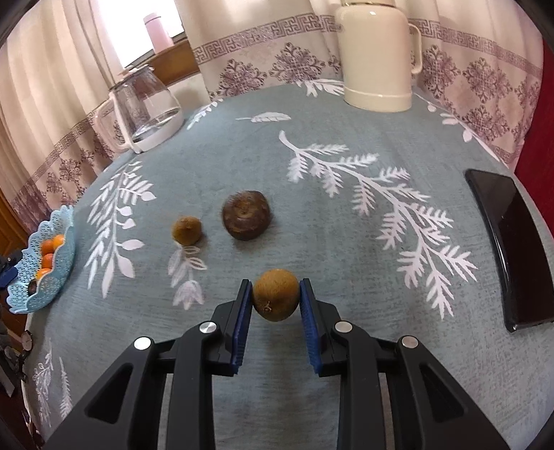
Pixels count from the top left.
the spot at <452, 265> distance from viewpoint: 11.7 centimeters
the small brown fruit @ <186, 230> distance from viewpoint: 17.7 centimeters
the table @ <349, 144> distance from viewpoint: 23.2 centimeters
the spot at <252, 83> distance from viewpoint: 50.7 centimeters
